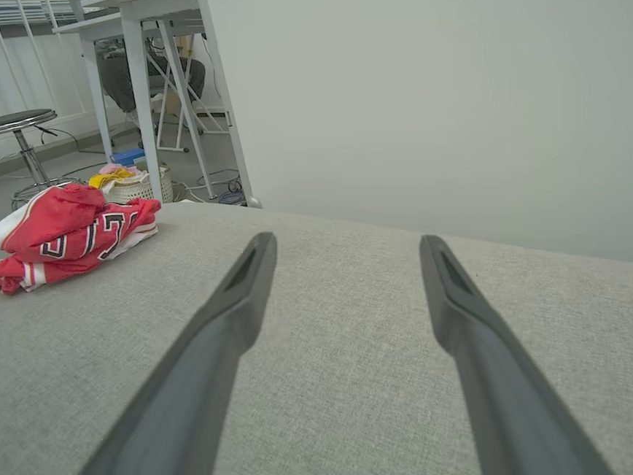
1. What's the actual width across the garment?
10.3 cm
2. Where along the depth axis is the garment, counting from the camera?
37.8 cm
